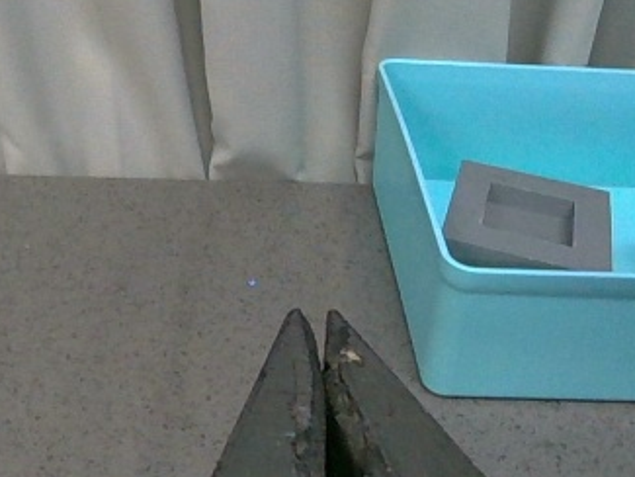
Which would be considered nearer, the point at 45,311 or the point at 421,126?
the point at 45,311

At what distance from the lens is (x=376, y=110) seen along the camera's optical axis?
1.969 feet

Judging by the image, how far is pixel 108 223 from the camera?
561 mm

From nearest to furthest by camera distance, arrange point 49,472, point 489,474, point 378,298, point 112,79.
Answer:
point 49,472, point 489,474, point 378,298, point 112,79

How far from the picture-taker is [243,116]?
0.57m

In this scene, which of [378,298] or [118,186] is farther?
[118,186]

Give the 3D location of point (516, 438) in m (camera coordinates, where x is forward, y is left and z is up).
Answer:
(0.445, -0.107, -0.108)

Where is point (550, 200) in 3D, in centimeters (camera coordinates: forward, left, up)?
(49.0, -13.9, 2.4)

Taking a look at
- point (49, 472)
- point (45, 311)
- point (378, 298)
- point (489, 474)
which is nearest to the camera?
point (49, 472)

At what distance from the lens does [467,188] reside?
486 mm

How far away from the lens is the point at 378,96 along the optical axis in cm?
59.3

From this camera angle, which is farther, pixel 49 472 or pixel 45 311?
pixel 45 311

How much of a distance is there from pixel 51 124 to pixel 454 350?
351mm

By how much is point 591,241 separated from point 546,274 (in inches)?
2.92

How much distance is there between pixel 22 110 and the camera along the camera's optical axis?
573 millimetres

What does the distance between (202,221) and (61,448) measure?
0.710 feet

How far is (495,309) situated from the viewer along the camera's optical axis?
1.346ft

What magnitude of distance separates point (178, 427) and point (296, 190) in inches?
9.76

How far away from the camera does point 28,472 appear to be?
0.39 meters

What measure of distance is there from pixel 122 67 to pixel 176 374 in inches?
9.45

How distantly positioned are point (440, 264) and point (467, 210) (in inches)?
2.89

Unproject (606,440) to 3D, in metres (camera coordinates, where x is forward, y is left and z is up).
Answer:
(0.452, -0.156, -0.110)

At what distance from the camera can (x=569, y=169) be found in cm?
65.2
